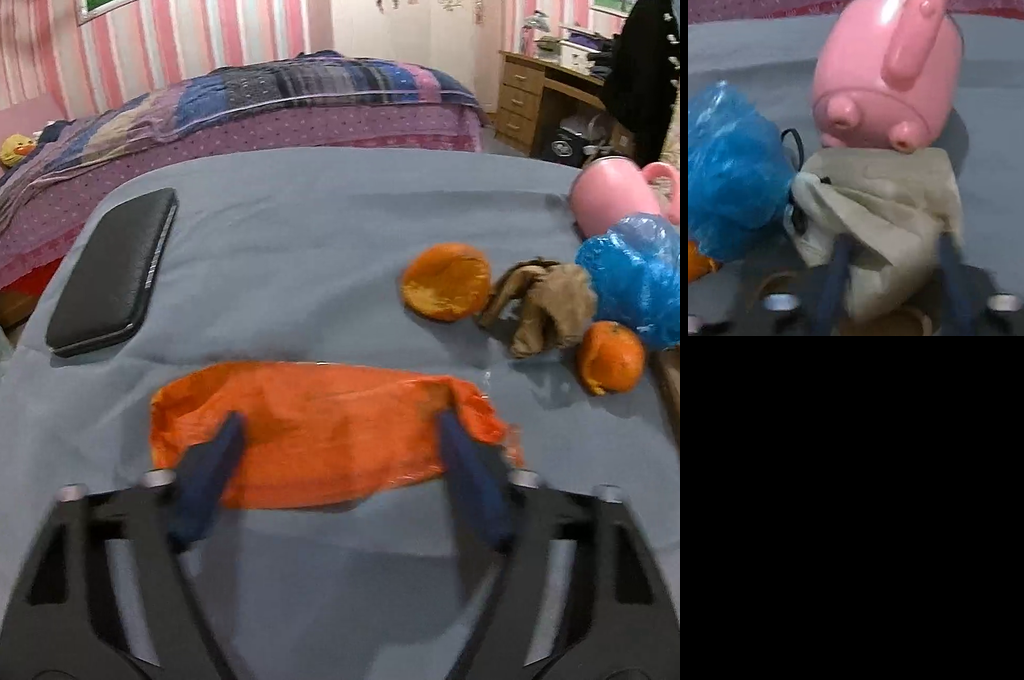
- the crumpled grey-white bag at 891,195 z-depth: 13.3 centimetres.
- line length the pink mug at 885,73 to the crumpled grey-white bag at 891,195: 5.1 centimetres.
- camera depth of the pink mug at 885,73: 13.2 centimetres.
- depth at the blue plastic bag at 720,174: 11.1 centimetres.
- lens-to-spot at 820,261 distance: 12.8 centimetres.
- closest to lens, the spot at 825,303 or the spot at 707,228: The spot at 825,303.
